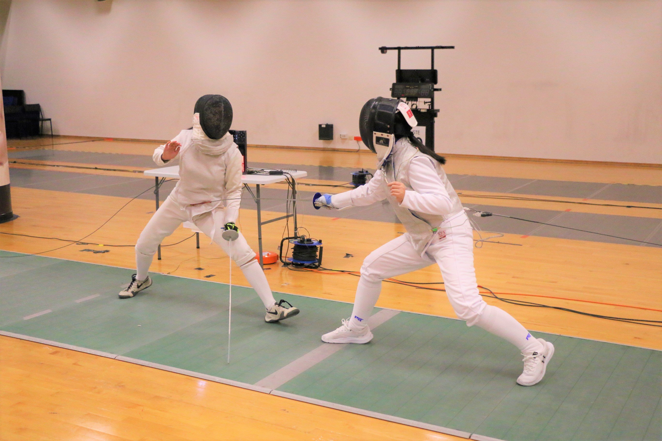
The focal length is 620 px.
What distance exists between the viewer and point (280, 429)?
2.17 metres

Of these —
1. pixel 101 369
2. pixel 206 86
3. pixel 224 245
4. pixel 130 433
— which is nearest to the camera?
pixel 130 433

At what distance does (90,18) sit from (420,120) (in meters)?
8.71

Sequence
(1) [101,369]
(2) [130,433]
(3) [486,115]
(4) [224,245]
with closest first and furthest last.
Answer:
(2) [130,433], (1) [101,369], (4) [224,245], (3) [486,115]

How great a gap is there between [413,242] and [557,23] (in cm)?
753

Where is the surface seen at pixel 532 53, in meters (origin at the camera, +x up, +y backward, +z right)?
(2.49, -9.17, 2.99)

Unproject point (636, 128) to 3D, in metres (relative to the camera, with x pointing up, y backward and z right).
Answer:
(1.31, -8.75, 4.34)

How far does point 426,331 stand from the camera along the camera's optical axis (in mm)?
3096

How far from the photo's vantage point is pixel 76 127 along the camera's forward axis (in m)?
13.2

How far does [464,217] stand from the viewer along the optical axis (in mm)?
2645

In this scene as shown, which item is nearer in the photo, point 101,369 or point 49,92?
point 101,369

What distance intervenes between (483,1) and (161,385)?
27.8 ft

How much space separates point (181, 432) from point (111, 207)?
4.40m

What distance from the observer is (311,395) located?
7.95ft

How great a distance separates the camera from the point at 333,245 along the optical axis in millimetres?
4793

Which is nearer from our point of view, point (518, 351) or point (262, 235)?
point (518, 351)

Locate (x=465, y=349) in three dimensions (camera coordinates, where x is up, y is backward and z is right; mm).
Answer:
(-602, -2863, 623)

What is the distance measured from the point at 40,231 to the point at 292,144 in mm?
6414

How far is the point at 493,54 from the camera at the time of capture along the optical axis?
9406 millimetres

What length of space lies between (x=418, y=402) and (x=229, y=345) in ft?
3.23

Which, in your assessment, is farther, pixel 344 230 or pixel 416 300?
pixel 344 230

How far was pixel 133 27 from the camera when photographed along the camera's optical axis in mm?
12180

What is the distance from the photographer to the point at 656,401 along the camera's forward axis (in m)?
2.35
